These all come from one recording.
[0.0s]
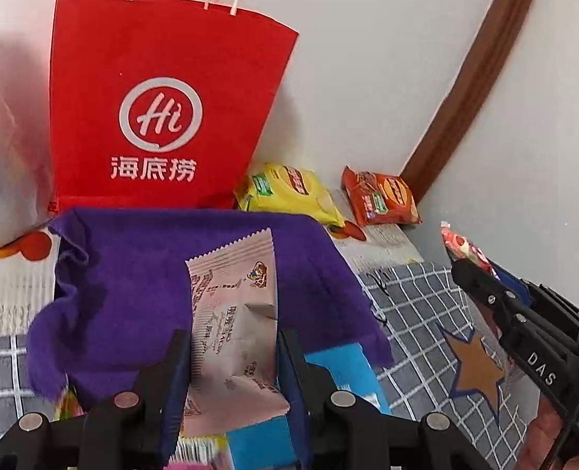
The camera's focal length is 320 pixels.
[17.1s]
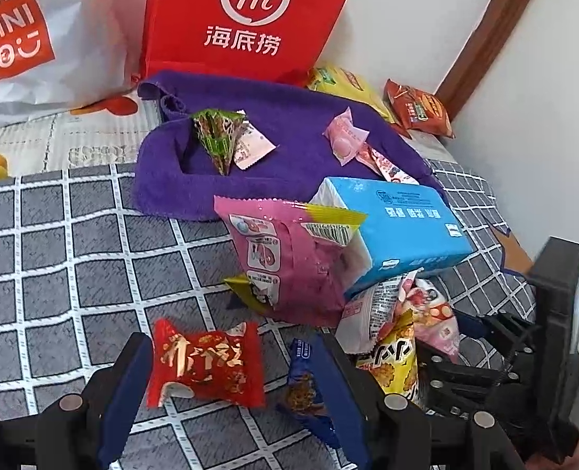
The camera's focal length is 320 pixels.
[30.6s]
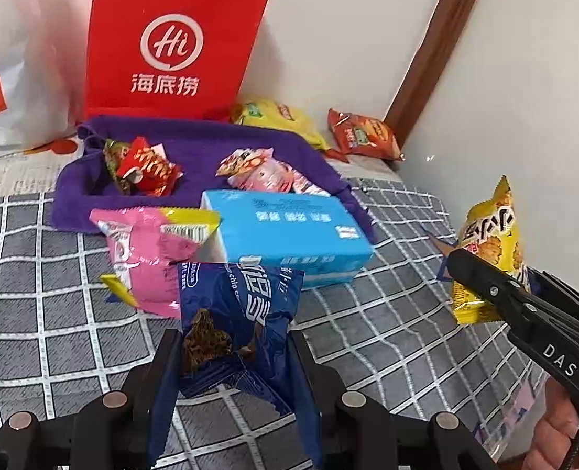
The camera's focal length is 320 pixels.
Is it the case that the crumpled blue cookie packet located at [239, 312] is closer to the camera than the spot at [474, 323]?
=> yes
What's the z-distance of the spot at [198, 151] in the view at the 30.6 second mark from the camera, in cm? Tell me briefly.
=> Roughly 44.0 centimetres from the viewpoint.
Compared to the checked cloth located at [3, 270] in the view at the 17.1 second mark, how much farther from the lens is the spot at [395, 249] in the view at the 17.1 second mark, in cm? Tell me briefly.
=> Approximately 8.2 centimetres.
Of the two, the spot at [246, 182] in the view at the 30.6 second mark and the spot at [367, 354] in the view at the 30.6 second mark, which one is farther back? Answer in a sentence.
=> That would be the spot at [246, 182] in the view at the 30.6 second mark.
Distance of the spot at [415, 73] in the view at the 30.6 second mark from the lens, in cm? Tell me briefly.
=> Roughly 67.3 centimetres from the viewpoint.
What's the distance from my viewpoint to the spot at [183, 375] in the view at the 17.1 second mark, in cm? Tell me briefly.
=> About 15.5 centimetres from the camera.
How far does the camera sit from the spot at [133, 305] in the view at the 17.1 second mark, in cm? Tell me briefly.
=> I'd say 18.8 centimetres.
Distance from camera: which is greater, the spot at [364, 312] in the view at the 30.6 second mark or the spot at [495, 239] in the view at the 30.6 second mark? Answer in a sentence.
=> That would be the spot at [364, 312] in the view at the 30.6 second mark.
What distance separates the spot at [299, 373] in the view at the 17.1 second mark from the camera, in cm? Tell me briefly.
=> Somewhere near 18.8 centimetres.
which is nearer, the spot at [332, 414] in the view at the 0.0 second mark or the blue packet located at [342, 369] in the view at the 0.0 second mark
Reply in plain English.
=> The spot at [332, 414] in the view at the 0.0 second mark, by the look of it.
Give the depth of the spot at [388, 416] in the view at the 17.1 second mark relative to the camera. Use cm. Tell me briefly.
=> 7.1 centimetres, roughly.
